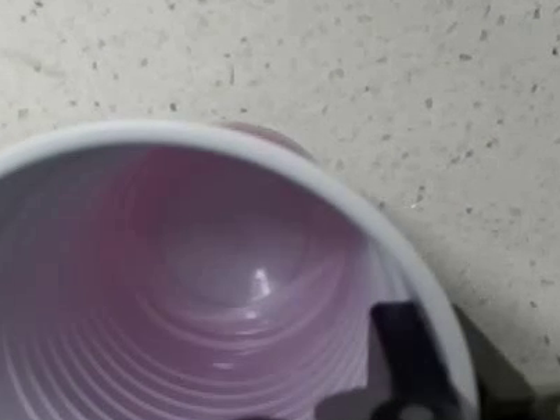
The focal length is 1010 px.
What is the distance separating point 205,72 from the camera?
282mm

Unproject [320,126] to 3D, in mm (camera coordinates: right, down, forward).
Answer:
(11, -23, 287)

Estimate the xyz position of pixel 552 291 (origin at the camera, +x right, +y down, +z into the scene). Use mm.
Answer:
(80, 25, 302)

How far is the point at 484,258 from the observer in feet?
0.981

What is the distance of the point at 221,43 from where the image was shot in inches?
11.02

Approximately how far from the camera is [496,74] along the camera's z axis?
0.932ft

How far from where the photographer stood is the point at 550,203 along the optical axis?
295 mm

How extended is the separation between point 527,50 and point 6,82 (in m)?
0.144

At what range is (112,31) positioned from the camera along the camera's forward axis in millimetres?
278

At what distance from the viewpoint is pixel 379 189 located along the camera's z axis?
0.292 meters

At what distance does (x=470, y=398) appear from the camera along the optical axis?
138mm

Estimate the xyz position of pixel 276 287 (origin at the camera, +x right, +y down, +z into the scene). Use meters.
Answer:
(-0.001, 0.020, 0.260)

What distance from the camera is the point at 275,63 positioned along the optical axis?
0.925 ft
